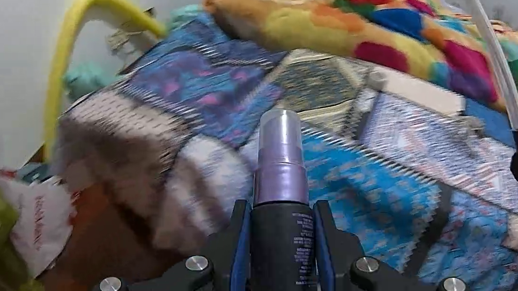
Find the real distance, not the image one, between the purple cap near (281, 172) and the white plastic bag near (46, 210). Measure in cm. Leave out the unit. Answer: 87.6
When you look at this photo, can you tell me which of the two, the purple cap or the white plastic bag, is positioned farther away from the camera that took it? Answer: white plastic bag
I'd like to know the width of the purple cap. Measure in cm. Leave out the unit. Answer: 1.9
